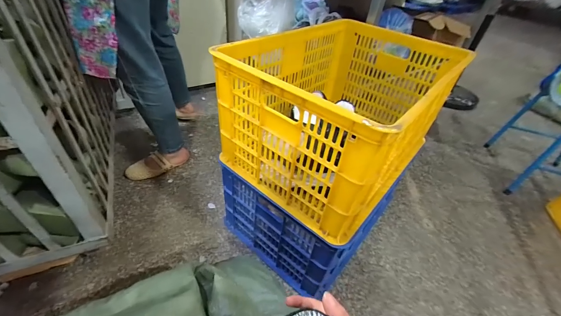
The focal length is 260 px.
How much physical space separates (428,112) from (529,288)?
2.215 ft

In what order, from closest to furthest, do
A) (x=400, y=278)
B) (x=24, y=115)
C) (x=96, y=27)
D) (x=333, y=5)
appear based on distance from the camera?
(x=24, y=115), (x=96, y=27), (x=400, y=278), (x=333, y=5)

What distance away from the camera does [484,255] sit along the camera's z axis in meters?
0.894

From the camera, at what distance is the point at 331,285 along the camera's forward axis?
30.87 inches

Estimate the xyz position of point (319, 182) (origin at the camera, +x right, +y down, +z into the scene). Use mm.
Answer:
(75, 48, 503)

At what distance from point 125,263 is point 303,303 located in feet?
2.180

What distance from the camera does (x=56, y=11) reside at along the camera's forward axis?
602mm

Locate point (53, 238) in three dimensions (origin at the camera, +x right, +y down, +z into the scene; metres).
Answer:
(-0.488, 0.173, 0.547)

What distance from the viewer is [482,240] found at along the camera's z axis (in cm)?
94.2

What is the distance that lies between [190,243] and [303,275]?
38.0 cm

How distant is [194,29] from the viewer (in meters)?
1.513

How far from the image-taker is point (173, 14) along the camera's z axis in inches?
40.45

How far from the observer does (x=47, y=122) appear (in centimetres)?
42.9

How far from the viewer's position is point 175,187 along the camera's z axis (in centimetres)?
101.3

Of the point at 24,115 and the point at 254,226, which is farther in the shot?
the point at 254,226

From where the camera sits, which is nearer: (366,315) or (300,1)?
(366,315)

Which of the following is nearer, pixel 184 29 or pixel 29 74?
pixel 29 74

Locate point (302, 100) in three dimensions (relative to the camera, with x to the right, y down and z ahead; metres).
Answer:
(0.036, -0.097, 0.435)

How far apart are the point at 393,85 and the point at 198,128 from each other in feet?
3.093

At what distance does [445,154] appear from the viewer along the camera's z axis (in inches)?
60.82

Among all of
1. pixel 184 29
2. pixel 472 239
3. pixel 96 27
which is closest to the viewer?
pixel 96 27

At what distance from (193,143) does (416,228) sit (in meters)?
1.030

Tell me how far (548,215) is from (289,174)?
4.156 feet
